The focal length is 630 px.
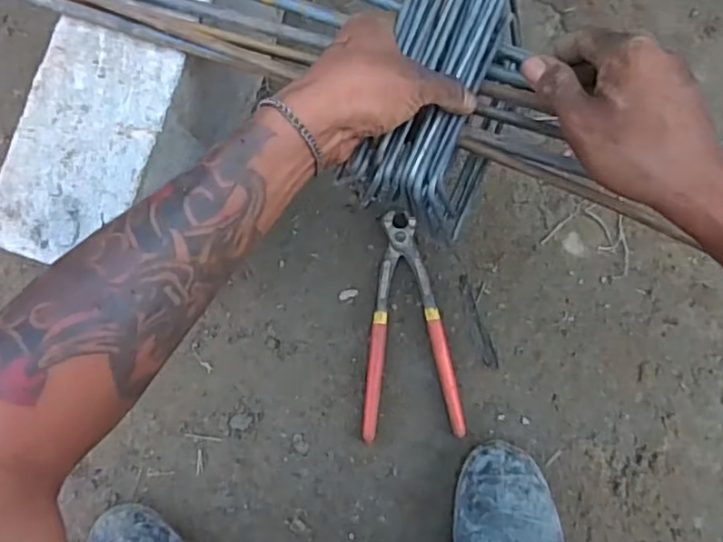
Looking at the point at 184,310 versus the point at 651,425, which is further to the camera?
the point at 651,425

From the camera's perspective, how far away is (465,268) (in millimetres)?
618

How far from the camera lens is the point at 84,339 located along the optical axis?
26.5cm

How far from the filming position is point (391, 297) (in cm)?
61.9

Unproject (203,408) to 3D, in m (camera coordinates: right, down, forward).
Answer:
(-0.157, 0.136, 0.625)

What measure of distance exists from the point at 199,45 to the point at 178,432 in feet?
1.22

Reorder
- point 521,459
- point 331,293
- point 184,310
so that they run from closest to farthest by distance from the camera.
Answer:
point 184,310 < point 521,459 < point 331,293

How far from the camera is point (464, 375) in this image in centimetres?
60.8

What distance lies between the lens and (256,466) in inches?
24.22

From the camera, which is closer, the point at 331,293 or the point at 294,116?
the point at 294,116

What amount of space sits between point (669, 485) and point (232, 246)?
0.49m

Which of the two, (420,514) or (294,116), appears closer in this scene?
(294,116)

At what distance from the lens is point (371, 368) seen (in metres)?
0.60

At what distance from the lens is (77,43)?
0.46m

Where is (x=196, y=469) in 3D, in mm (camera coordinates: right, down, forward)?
(-161, 194, 616)

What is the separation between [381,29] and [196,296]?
18.6cm

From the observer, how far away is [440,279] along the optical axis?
0.62m

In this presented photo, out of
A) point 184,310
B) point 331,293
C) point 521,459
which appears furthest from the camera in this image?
point 331,293

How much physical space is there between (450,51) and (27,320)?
289 mm

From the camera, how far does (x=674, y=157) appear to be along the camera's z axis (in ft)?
1.01

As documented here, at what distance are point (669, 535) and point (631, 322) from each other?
7.89 inches

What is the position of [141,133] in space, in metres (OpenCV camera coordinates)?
(-0.157, -0.099, 0.450)

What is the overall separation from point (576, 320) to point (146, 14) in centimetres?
45.7
